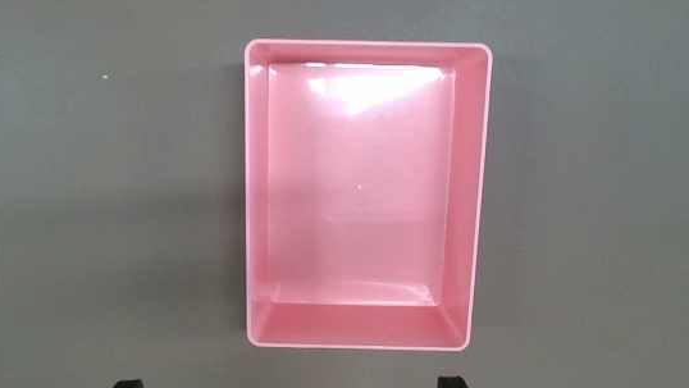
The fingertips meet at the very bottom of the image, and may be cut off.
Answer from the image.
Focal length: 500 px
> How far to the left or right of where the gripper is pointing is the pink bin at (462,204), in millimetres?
168 to the right
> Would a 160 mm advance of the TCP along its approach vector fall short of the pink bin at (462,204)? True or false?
True.
